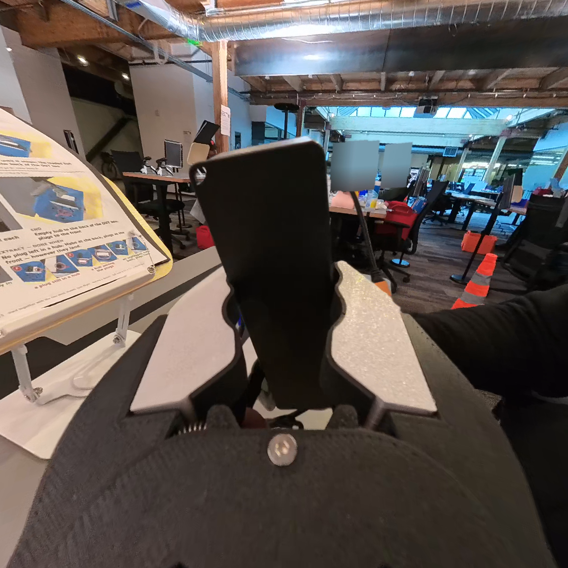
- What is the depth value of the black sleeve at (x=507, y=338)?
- 32.9 cm
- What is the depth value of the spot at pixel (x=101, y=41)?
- 435.7 cm
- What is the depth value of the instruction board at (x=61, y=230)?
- 34.3 cm
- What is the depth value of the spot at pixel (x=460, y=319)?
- 35.3 cm
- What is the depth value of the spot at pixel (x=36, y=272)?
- 29.8 cm
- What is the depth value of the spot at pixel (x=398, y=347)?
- 7.6 cm
